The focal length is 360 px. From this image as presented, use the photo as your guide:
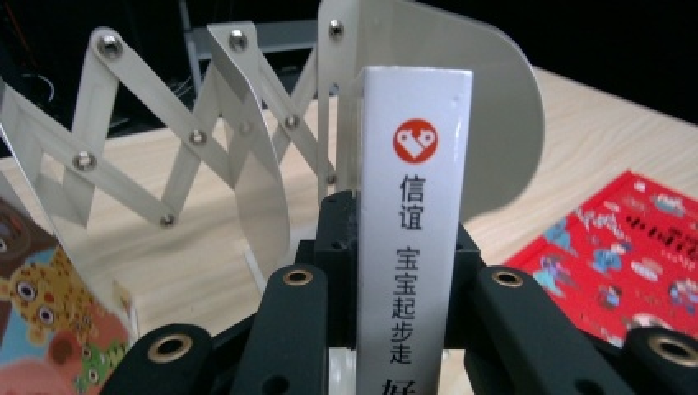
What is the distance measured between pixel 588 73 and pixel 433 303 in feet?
4.689

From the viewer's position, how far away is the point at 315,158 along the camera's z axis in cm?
24.7

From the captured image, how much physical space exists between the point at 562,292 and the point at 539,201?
11.7cm

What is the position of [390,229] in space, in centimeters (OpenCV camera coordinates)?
(0.8, 0.6, 6.9)

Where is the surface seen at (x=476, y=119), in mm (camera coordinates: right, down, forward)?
(52, -32, 147)

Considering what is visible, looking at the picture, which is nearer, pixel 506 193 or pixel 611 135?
pixel 506 193

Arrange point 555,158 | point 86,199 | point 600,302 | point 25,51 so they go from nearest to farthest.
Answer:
1. point 86,199
2. point 600,302
3. point 555,158
4. point 25,51

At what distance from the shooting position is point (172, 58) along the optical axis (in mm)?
1698

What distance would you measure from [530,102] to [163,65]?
1.928 m

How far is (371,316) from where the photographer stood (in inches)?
2.88

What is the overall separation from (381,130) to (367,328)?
40 mm

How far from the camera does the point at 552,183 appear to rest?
14.18 inches

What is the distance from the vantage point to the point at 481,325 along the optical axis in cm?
7.2

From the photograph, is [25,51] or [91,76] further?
[25,51]

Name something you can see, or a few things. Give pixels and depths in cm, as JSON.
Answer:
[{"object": "white book", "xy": [412, 223], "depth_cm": 6.8}, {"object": "folding rack", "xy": [204, 157], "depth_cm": 21.0}]

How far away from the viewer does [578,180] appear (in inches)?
14.52

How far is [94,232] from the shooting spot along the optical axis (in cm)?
26.7

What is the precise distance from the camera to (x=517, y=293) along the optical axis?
0.224ft
